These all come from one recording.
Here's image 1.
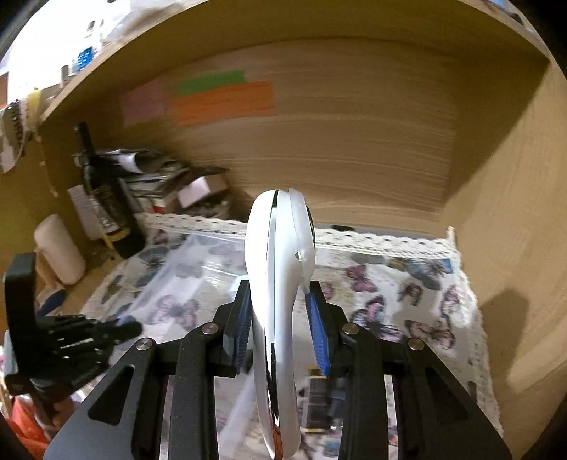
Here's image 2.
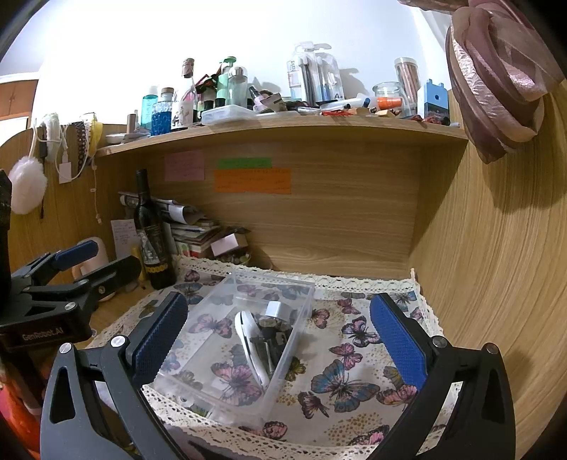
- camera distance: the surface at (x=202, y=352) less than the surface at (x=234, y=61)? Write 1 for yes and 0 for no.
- 1
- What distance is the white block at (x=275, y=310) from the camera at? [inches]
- Looks like 14.4 inches.
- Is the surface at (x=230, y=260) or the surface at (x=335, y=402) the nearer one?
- The surface at (x=335, y=402) is the nearer one.
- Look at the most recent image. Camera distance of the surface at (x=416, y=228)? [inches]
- It's about 17.6 inches away.
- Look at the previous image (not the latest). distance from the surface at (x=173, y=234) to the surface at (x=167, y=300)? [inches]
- 5.8 inches
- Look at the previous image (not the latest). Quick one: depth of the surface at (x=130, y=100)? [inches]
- Looks like 13.9 inches.
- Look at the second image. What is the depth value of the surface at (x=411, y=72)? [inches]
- Approximately 11.9 inches.
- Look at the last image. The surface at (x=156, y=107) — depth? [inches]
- Depth: 13.7 inches.
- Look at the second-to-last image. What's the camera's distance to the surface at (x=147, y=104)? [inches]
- Looks like 14.0 inches.
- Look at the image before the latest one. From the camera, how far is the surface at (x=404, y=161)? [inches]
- 12.3 inches from the camera.
